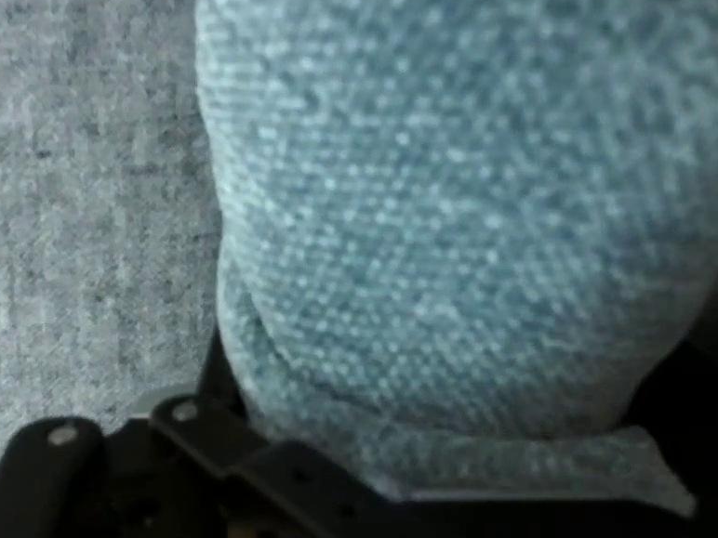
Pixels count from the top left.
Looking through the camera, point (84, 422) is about 0.11 meters away.
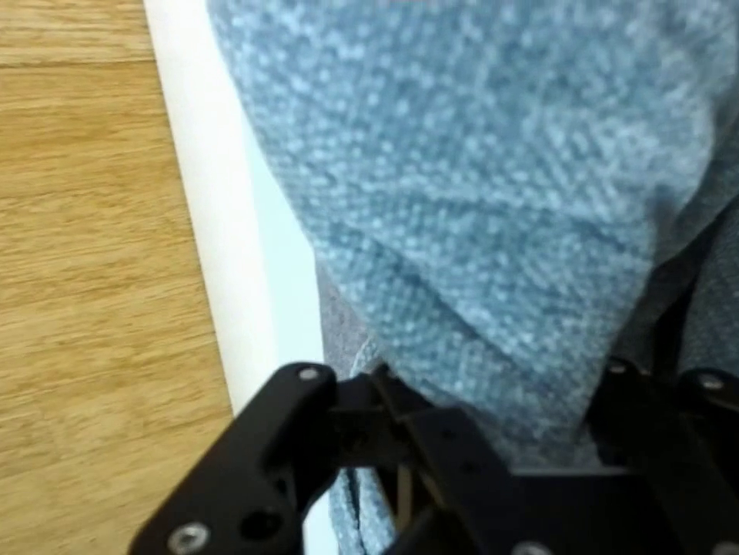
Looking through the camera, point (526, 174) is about 0.10 meters away.
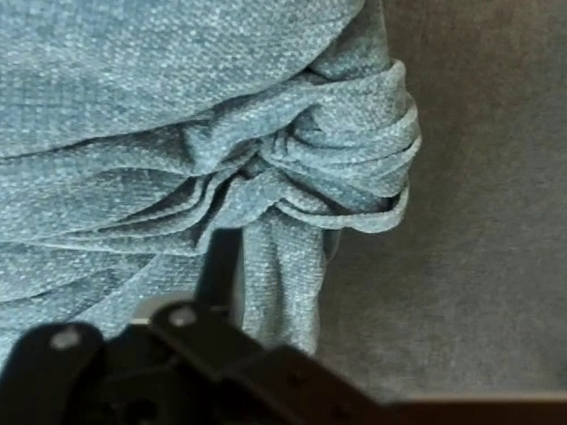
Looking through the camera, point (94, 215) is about 0.32 meters away.
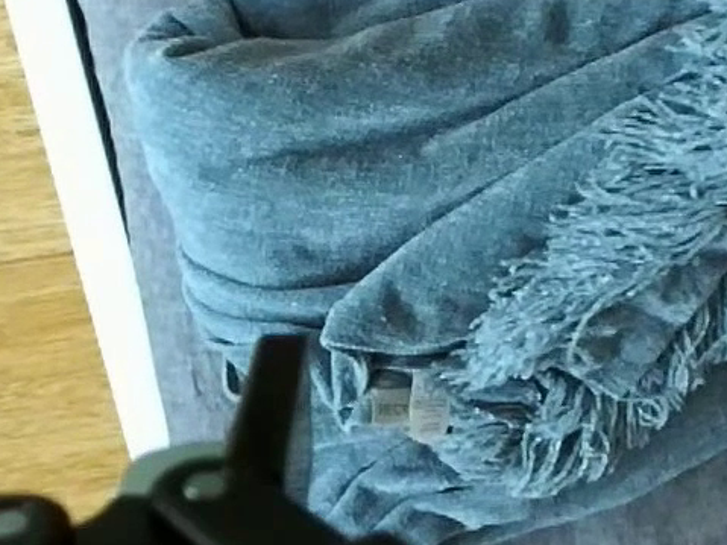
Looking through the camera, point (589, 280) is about 0.60 meters away.
